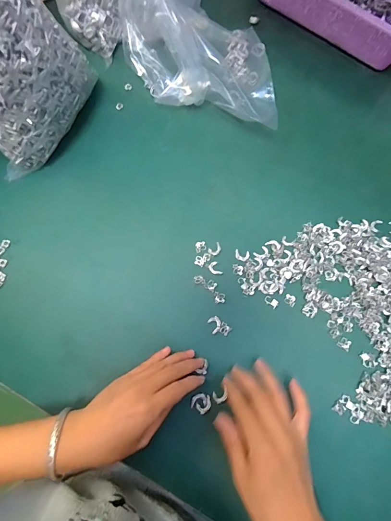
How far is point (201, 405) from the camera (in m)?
0.356
